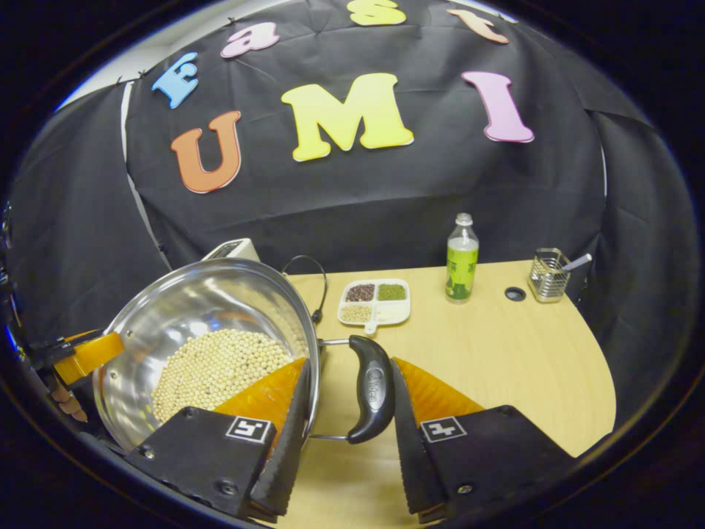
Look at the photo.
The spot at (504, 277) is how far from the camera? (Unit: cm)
53.6 cm.
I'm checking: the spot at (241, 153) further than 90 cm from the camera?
No.
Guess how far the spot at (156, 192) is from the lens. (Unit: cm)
69.7 cm.
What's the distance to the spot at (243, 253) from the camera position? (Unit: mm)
607 mm.
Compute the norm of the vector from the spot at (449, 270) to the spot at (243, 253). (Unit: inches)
20.7 in.
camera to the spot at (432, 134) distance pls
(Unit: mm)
554 mm.
